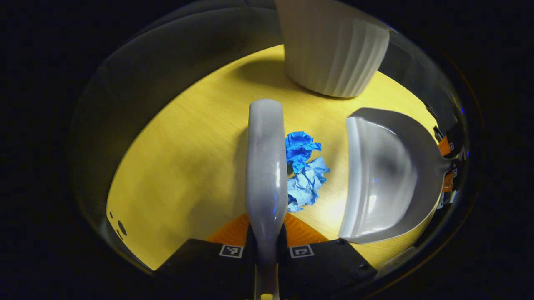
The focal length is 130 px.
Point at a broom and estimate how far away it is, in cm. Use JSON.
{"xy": [266, 167], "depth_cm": 11.1}
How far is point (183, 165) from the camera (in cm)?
18.2
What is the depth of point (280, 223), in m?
0.098
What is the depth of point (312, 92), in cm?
22.7
